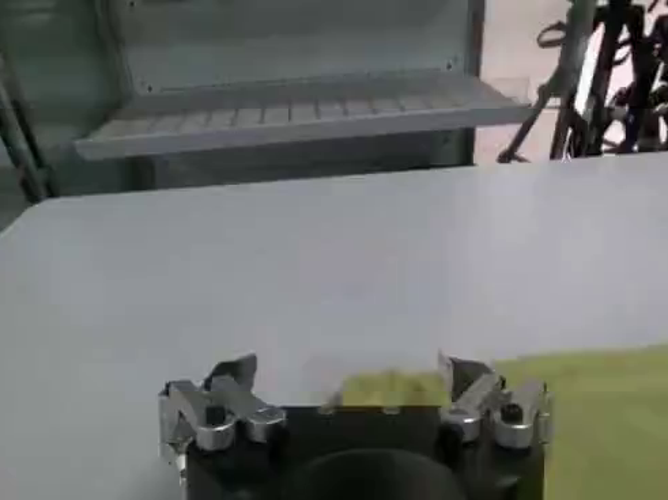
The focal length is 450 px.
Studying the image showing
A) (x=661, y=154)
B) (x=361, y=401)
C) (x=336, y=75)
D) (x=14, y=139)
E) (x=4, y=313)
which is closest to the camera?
(x=361, y=401)

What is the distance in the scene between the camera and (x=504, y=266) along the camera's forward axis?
12.78 inches

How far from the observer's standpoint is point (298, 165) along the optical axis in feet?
4.101

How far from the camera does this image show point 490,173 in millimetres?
471

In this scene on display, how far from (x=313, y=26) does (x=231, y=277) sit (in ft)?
3.230

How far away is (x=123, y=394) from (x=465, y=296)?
21.5 centimetres

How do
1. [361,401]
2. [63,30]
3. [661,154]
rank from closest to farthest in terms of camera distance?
[361,401] → [661,154] → [63,30]

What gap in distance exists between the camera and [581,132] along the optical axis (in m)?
1.076

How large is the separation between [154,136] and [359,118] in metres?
0.408

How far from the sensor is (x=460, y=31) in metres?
1.163

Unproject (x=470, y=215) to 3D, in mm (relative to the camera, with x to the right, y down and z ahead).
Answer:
(118, -30, 394)

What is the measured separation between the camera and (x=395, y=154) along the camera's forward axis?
1268 millimetres

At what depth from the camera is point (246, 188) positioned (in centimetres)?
47.3

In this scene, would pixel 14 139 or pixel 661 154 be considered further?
pixel 14 139

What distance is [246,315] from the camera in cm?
29.2

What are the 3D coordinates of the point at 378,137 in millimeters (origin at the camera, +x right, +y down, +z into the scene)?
(122, -307, 1238)

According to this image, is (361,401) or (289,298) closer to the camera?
(361,401)

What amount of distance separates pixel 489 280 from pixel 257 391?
0.175 meters

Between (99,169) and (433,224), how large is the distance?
86.2 cm

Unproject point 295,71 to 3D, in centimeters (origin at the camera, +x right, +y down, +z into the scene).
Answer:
(-10.0, -46.6, 117.3)

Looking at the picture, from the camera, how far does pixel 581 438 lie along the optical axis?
0.669ft

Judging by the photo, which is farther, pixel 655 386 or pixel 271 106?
pixel 271 106

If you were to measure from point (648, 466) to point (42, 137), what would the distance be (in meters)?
0.920
